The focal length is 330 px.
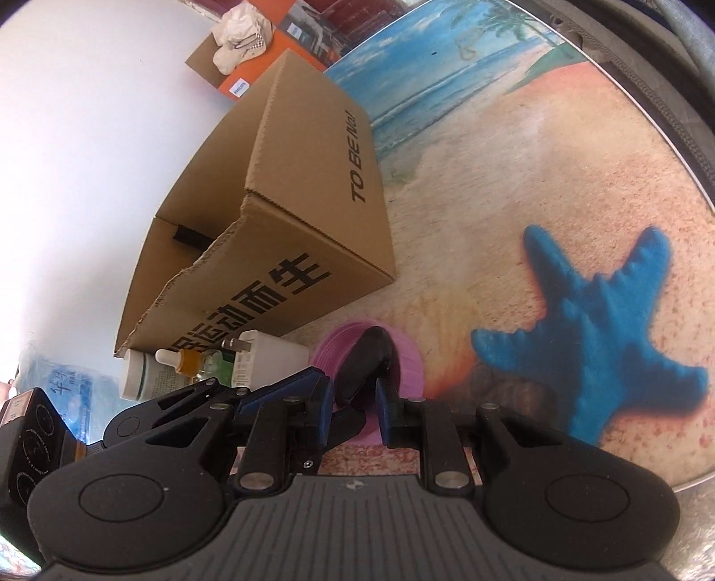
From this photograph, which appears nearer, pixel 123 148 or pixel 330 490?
pixel 330 490

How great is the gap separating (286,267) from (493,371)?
0.12m

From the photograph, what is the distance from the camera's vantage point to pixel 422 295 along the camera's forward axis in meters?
0.19

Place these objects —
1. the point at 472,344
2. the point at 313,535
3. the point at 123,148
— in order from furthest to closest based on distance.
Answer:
the point at 123,148 > the point at 472,344 > the point at 313,535

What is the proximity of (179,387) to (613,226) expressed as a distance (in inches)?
14.12

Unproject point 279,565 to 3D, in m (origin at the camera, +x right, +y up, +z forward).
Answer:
(-0.011, -0.037, 0.036)

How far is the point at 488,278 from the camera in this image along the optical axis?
0.17 metres

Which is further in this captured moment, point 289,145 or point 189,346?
point 189,346

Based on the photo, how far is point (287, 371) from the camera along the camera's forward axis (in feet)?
0.74

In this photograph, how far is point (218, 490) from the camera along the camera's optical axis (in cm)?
5.2

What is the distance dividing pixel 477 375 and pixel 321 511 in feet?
0.41

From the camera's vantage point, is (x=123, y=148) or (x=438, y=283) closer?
(x=438, y=283)

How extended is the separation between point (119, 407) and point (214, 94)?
4.469 feet

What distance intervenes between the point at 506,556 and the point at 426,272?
17.2cm

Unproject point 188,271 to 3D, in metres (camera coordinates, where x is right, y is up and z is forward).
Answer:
(-0.094, 0.019, 0.173)

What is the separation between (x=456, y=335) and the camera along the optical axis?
0.558 ft

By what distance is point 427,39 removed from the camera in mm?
288

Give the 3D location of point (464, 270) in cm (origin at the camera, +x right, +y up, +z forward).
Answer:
(6.1, 1.9, 17.9)

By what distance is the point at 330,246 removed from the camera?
0.559 ft

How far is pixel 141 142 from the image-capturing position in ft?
3.00

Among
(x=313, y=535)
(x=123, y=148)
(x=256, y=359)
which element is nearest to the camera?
(x=313, y=535)

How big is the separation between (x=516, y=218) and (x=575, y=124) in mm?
80

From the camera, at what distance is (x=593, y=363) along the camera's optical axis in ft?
0.39
